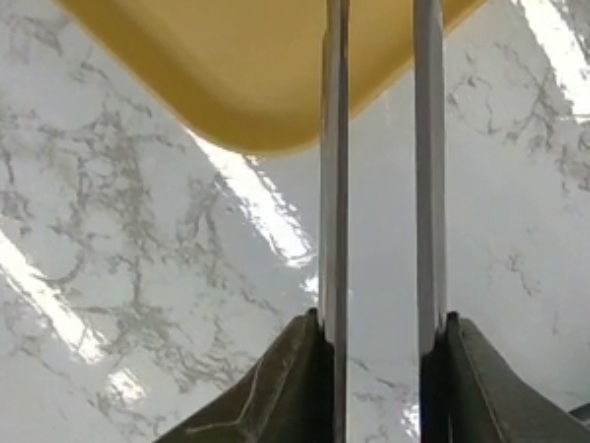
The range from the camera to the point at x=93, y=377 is 12.3 inches.
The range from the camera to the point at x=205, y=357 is 11.9 inches.
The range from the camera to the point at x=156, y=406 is 12.5 inches.
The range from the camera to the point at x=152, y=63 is 9.6 inches.
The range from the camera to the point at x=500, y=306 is 10.8 inches.
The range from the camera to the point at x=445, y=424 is 4.9 inches.
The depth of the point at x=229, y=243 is 10.9 inches.
